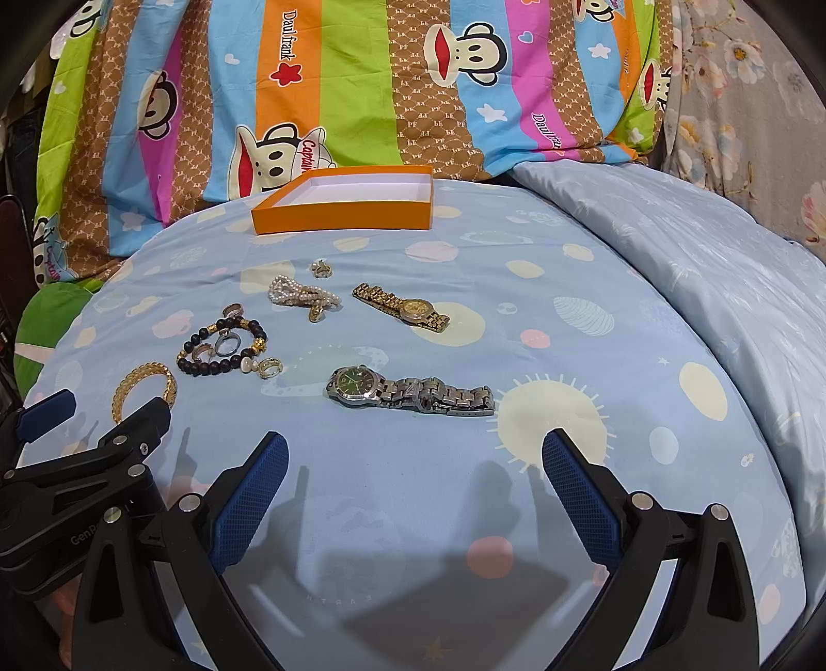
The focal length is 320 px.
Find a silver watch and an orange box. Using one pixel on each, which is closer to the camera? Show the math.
Silver watch: pixel (354, 385), depth ~ 16.4 cm
Orange box: pixel (351, 187), depth ~ 44.8 cm
Compare the depths: 16.4 < 44.8
Closer to the camera: silver watch
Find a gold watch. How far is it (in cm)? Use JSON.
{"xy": [414, 310], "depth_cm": 21.0}
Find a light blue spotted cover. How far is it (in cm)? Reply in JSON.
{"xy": [411, 541], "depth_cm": 11.3}
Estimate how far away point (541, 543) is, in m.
0.108
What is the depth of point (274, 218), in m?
0.315
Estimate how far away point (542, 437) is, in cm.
14.5
